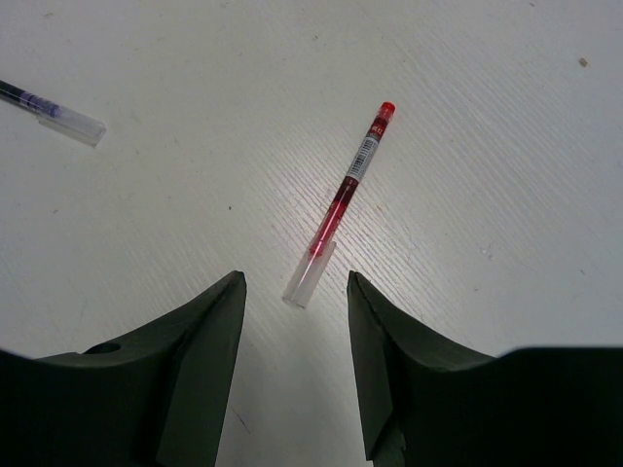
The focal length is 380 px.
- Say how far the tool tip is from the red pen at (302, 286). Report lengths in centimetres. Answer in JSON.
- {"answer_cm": 8.0}
